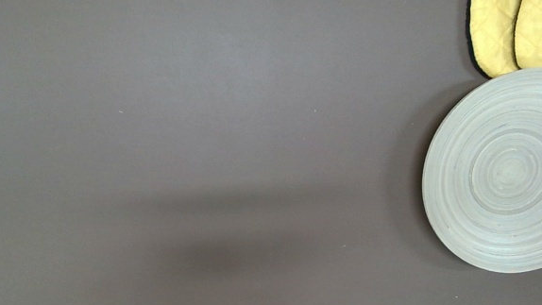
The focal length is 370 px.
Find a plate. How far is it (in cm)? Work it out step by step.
Pixel: (482, 174)
Edge pixels: (482, 85), (482, 267)
Apparent size = 267 - 85 = 182 px
Real size ≈ 27.0 cm
Distance = focal length * real size / apparent size = 370 * 27.0 / 182 = 54.9 cm
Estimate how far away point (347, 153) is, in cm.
54.3
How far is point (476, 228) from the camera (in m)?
0.549
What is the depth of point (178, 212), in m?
0.554
